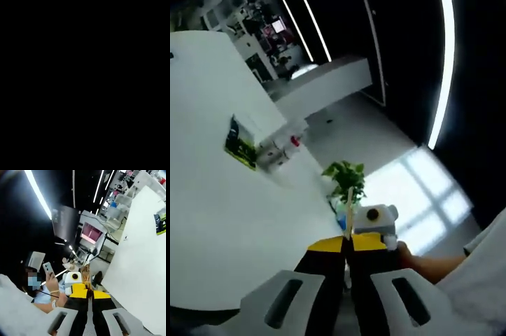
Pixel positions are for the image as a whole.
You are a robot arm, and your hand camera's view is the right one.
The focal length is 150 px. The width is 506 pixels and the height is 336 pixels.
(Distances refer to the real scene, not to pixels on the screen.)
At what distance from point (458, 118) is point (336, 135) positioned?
2.531 m

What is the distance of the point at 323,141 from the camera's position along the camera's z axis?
3.256m

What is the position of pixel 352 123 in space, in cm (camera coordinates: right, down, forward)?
(34.4, -103.2, 333.4)

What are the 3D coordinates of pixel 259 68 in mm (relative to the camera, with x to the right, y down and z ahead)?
(-1321, -1635, 1783)

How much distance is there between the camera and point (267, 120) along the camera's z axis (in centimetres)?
67.1

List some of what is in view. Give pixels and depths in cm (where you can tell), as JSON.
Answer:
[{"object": "white sleeve", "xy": [499, 269]}, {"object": "flat green-and-black sachet", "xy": [239, 143], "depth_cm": 33.1}, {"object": "red cap", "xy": [295, 141], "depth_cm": 44.3}, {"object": "green potted plant", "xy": [345, 176], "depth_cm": 113.4}]

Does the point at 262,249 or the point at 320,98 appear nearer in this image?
the point at 262,249

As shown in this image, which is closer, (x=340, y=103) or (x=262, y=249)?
(x=262, y=249)

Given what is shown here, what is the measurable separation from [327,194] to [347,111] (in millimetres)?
2926

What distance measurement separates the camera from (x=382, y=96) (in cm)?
311.2

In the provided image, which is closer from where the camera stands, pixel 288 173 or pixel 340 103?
pixel 288 173

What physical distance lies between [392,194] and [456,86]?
7.055ft

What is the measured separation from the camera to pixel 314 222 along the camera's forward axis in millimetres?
579

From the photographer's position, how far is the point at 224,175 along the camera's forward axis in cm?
23.3

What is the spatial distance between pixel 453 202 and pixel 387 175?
1.402 metres

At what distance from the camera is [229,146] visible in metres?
0.282

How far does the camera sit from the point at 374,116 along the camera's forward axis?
332.7 cm

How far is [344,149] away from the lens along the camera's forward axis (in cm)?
305.1
